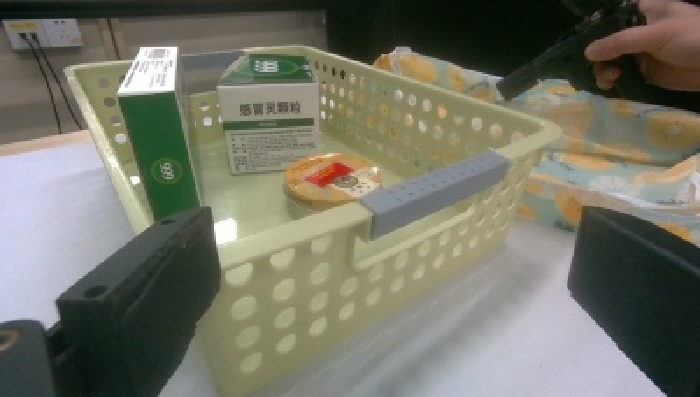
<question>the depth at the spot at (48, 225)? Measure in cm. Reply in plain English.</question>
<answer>Measured from the camera, the spot at (48, 225) is 25.4 cm away.</answer>
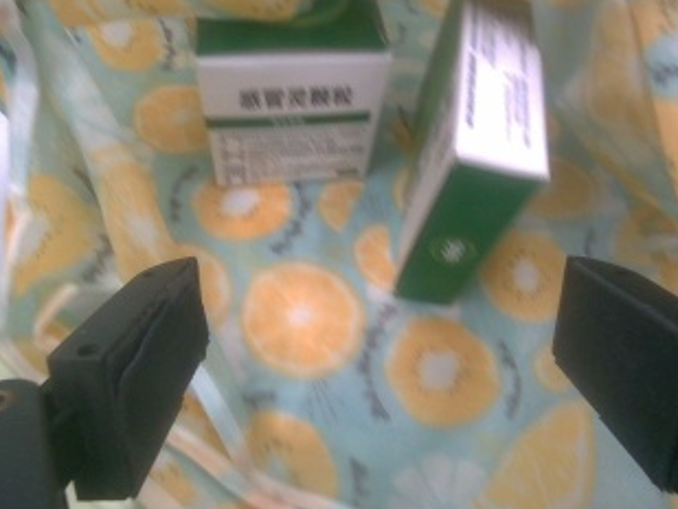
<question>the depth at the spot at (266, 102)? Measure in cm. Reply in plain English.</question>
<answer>Measured from the camera, the spot at (266, 102) is 19.4 cm away.</answer>
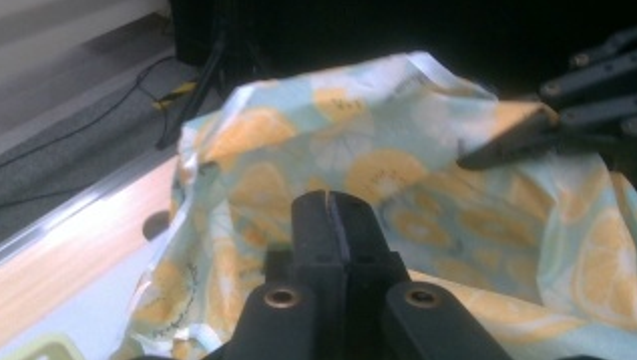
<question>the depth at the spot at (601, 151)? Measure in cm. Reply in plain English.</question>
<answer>Measured from the camera, the spot at (601, 151) is 22.2 cm away.</answer>
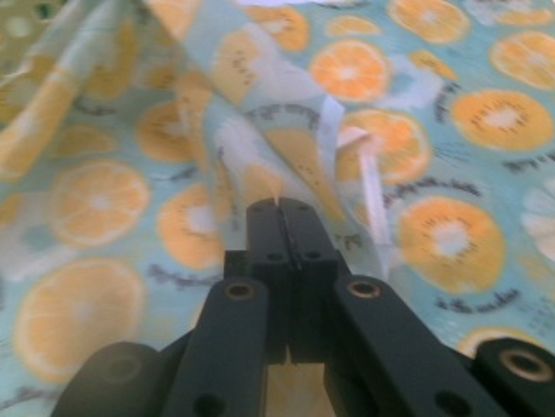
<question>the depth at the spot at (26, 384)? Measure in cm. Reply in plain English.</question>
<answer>Measured from the camera, the spot at (26, 384) is 10.8 cm away.</answer>
